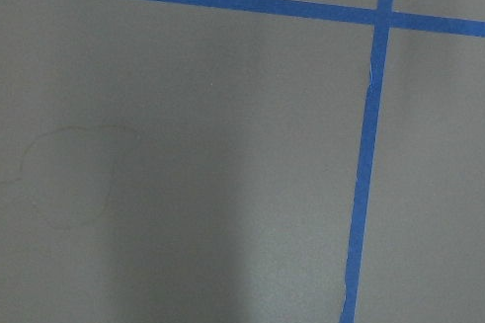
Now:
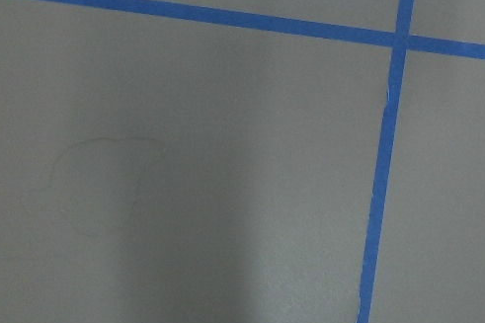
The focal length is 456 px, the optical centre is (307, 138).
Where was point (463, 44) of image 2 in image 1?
[449, 21]
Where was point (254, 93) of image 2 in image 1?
[231, 76]
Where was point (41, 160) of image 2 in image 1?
[13, 150]
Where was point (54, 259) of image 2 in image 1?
[31, 251]
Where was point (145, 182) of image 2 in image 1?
[121, 170]
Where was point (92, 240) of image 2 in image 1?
[68, 231]
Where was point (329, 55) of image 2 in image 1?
[308, 35]
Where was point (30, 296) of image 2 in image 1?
[7, 290]
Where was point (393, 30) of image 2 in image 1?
[375, 7]
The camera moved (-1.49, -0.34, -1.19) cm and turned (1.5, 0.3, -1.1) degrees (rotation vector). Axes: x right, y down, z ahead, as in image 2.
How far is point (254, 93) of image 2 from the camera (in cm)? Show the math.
In image 1: (231, 76)
Lens distortion: small
With the camera's turn undone = (231, 76) rotated by (-1.5, -0.3, 1.1) degrees = (230, 87)
Parallax in x = 230 - 254 = -24 px
Pixels from centre = 230 - 307 = -77 px
Depth = (focal length * move right - pixels from centre * move ahead) / parallax = (456 * (-1.49) - (-77) * (-1.19)) / (-24) = (-679.44 - 91.63) / (-24) = -771.07 / (-24) = 32.1 cm
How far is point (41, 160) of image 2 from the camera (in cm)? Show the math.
In image 1: (13, 150)
Lens distortion: small
With the camera's turn undone = (13, 150) rotated by (-1.5, -0.3, 1.1) degrees = (9, 156)
Parallax in x = 9 - 41 = -32 px
Pixels from centre = 9 - 307 = -298 px
Depth = (focal length * move right - pixels from centre * move ahead) / parallax = (456 * (-1.49) - (-298) * (-1.19)) / (-32) = (-679.44 - 354.62) / (-32) = -1034.06 / (-32) = 32.3 cm
